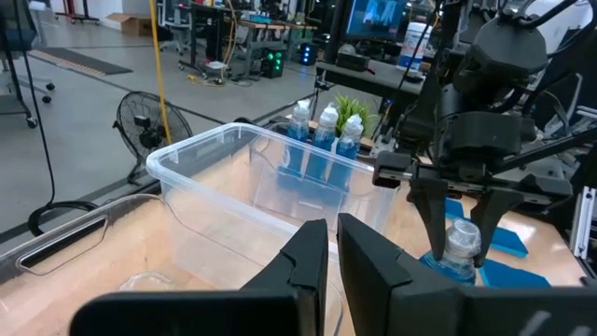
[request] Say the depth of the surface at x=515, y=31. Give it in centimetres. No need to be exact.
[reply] 27 centimetres
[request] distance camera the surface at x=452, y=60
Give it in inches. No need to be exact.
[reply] 14 inches
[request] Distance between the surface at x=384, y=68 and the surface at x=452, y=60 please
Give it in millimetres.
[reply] 1050 millimetres
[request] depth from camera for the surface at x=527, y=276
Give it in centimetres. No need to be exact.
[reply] 48 centimetres
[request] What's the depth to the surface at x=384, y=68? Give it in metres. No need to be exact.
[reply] 1.33 metres
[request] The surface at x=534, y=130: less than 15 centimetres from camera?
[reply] nope
